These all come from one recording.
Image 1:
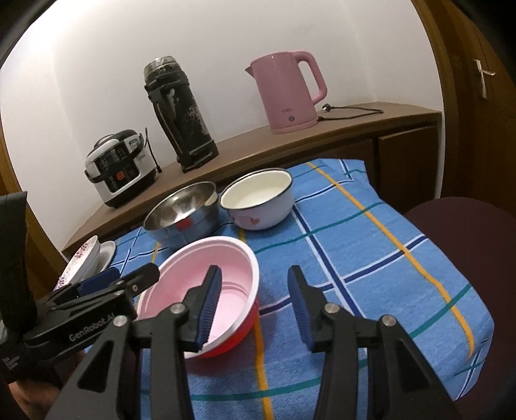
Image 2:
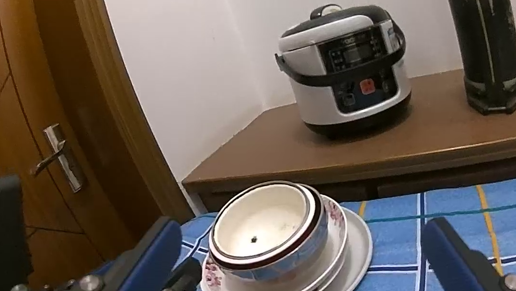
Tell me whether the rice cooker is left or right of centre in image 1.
left
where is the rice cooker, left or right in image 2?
right
